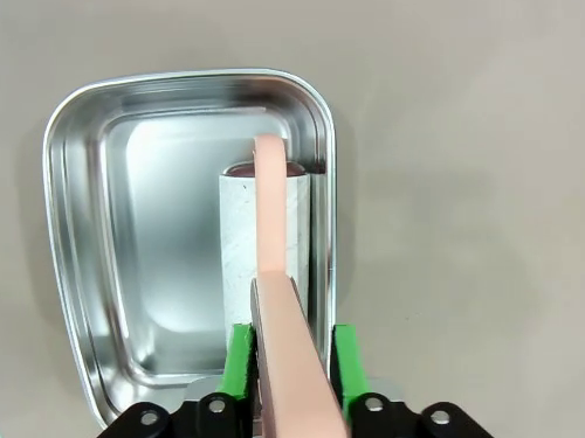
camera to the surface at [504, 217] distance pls 0.262 meters.
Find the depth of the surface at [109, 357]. 0.214 meters.
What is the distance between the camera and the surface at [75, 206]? 0.190 meters.
